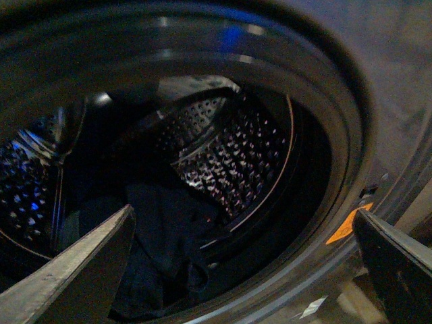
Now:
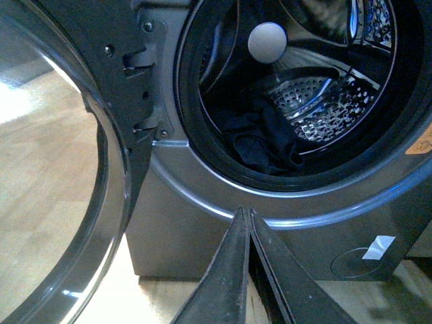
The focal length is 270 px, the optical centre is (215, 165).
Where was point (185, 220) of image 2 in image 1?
out of view
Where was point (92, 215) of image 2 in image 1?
out of view
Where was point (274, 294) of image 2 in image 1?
on the gripper
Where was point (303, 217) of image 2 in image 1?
out of view
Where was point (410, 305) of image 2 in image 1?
out of view
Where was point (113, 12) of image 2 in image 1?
out of view
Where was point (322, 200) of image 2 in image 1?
[247, 308]
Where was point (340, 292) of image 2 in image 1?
out of view
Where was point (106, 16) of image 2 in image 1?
out of view
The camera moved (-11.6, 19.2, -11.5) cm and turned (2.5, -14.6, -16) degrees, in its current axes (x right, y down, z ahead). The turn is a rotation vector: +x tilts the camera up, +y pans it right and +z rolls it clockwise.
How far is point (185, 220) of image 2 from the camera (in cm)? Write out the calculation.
Match in image 1: out of view, so can't triangulate
Depth ~ 52.8 cm
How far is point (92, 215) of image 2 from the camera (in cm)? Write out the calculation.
Match in image 1: out of view, so can't triangulate
Depth ~ 32.8 cm
